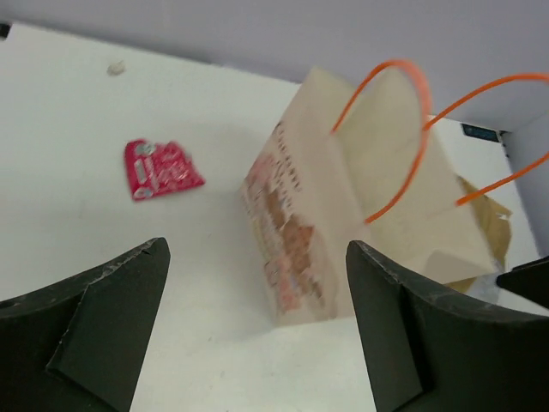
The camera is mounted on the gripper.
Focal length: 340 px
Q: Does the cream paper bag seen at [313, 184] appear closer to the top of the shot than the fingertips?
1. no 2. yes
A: 2.
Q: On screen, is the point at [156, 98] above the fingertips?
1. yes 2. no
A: 1.
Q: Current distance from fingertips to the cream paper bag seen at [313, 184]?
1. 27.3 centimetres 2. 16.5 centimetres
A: 2.
